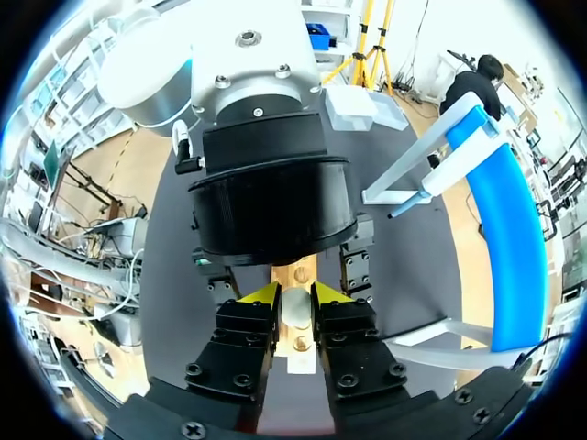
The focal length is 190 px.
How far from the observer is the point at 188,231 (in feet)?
1.131

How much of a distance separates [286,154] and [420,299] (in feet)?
1.174

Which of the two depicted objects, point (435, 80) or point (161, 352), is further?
point (435, 80)

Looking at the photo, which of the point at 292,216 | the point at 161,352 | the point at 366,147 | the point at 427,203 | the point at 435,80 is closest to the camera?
the point at 292,216

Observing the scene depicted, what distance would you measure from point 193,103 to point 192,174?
0.348 meters

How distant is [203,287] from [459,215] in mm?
1729

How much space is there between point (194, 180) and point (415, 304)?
52.5cm

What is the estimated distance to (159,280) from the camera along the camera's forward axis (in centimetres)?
30.4

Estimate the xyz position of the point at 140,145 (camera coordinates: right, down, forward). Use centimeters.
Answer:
(-172.7, -75.8, 151.7)

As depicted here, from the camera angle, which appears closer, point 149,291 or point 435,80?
point 149,291

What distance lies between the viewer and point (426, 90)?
1768 millimetres

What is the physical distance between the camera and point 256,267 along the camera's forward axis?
1.052 ft

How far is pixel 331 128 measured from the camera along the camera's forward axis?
1.457 ft

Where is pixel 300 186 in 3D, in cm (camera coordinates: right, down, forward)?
(0.1, -0.8, 5.4)

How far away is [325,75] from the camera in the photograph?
1527 mm

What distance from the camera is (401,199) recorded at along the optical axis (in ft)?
1.164

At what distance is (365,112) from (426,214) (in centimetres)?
26.7

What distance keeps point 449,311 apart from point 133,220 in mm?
1393

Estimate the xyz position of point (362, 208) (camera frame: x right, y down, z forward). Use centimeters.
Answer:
(12.7, -1.0, 36.0)

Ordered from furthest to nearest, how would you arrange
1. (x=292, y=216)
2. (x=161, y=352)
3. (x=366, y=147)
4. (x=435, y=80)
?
(x=435, y=80)
(x=366, y=147)
(x=161, y=352)
(x=292, y=216)

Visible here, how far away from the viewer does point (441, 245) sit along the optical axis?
12.71 inches

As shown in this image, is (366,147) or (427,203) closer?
(427,203)

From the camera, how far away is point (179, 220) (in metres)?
0.354
